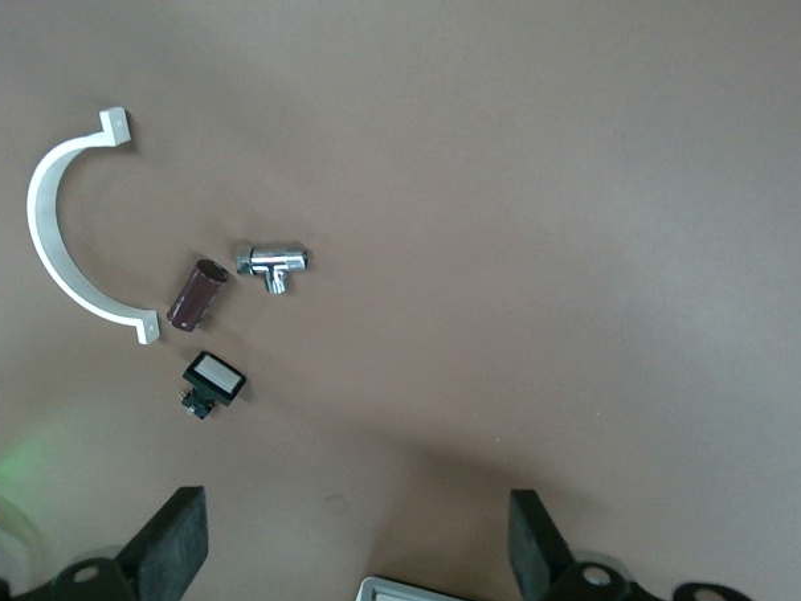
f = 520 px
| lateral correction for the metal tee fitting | 87 mm to the left. |
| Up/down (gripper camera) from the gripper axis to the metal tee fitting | Up. |
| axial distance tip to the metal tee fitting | 271 mm. |
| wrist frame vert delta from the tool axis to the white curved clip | 120 mm up. |
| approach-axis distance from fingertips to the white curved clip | 285 mm. |
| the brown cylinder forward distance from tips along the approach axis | 280 mm. |
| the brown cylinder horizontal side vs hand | Left. |
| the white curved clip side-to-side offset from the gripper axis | 287 mm to the left. |
